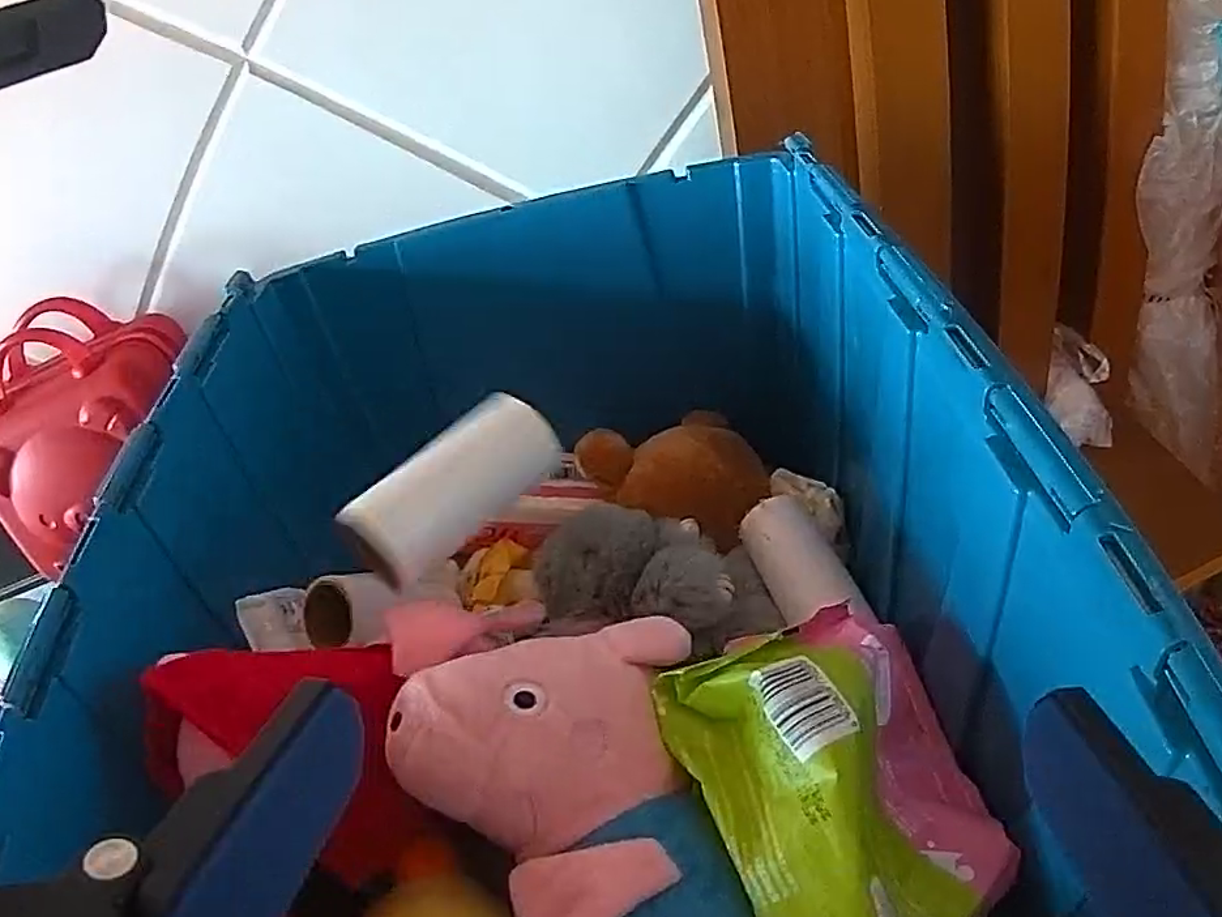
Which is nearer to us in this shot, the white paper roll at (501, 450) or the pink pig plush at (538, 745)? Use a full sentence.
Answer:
Looking at the white paper roll at (501, 450) and the pink pig plush at (538, 745), the camera sits closer to the pink pig plush.
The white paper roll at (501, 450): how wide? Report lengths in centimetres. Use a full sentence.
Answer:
The white paper roll at (501, 450) is approximately 4.3 centimeters in width.
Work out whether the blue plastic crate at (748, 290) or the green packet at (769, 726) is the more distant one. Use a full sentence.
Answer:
Given the blue plastic crate at (748, 290) and the green packet at (769, 726), the farther one from the lens is the blue plastic crate.
